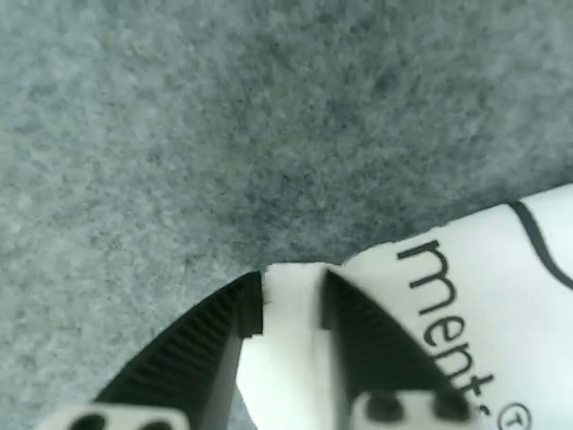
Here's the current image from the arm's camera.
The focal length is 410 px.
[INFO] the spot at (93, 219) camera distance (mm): 152
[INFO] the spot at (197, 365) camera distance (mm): 94
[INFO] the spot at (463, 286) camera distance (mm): 143
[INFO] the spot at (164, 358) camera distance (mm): 94
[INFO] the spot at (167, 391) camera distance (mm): 86
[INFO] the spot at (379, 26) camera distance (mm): 131
